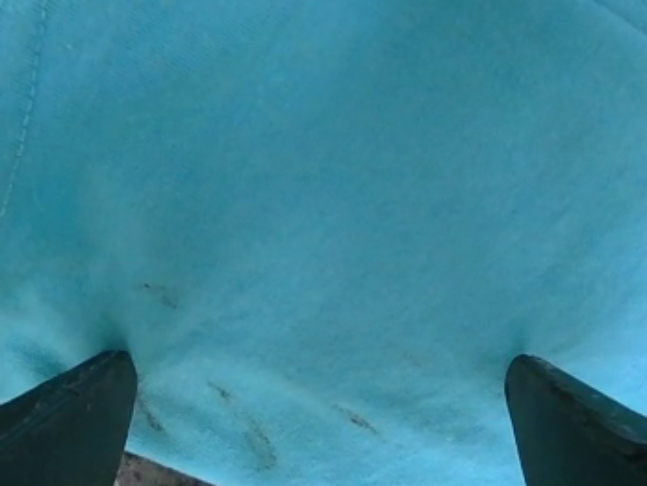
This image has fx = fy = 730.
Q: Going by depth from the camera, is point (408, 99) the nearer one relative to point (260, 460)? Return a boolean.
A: True
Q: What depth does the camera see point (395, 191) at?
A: 135 millimetres.
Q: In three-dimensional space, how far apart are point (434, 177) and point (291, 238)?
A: 29 millimetres.
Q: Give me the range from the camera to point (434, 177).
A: 134 millimetres.
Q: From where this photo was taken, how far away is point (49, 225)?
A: 136 millimetres.
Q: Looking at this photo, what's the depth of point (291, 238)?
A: 137 millimetres.
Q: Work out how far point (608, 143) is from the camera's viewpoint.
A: 133 millimetres.
